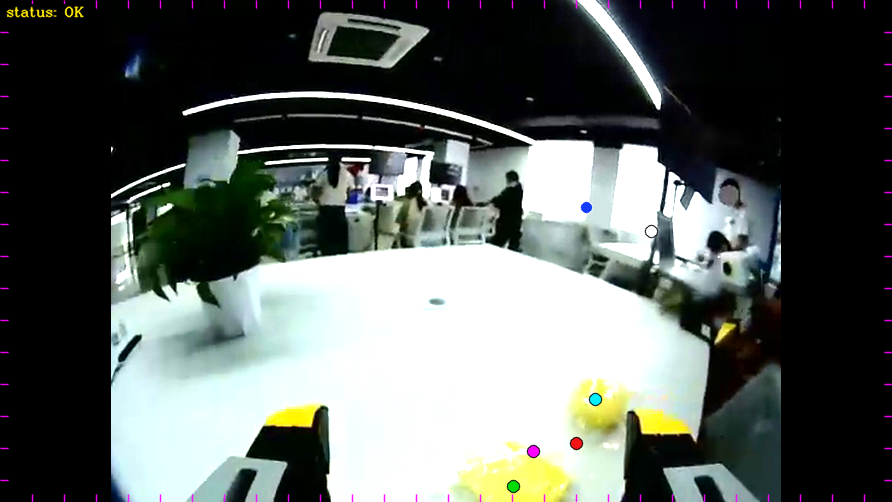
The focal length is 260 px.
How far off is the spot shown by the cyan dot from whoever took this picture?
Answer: 9.5 inches
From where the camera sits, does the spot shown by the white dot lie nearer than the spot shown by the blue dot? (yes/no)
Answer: Yes
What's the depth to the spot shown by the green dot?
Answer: 5.6 inches
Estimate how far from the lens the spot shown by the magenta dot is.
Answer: 8.4 inches
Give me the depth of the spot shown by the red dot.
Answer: 8.5 inches
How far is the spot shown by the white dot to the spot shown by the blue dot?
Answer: 53.5 inches
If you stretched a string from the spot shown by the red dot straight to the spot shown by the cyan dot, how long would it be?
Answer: 2.3 inches
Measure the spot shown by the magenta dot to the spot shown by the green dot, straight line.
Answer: 3.4 inches
